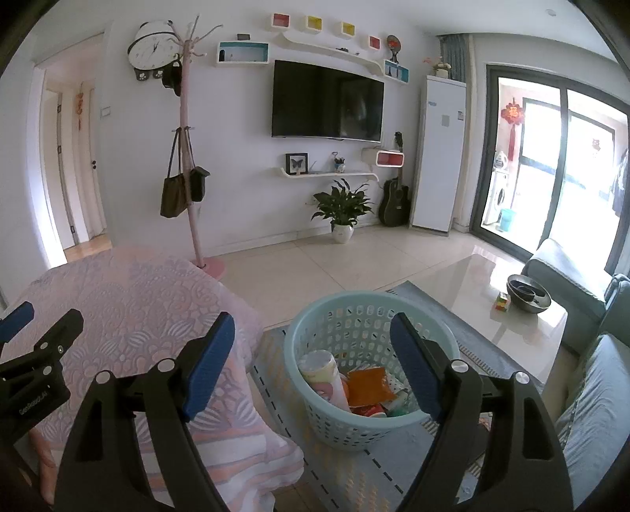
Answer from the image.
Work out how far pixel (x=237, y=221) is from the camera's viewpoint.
About 71.8 in.
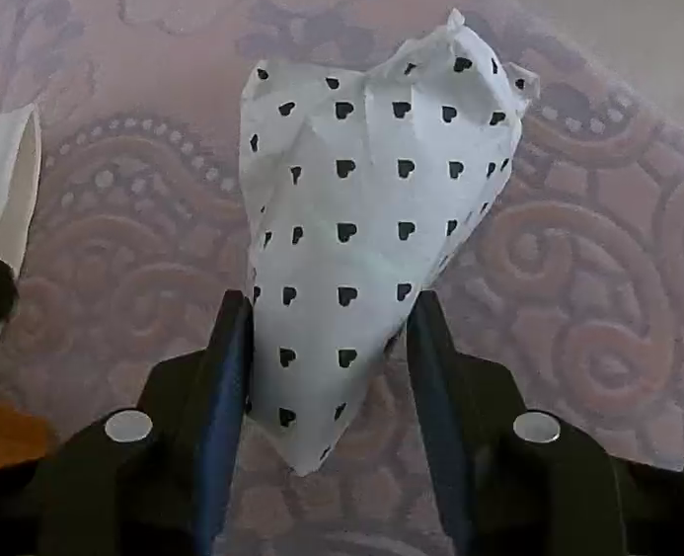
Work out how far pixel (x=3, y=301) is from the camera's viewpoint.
About 5.4 in.
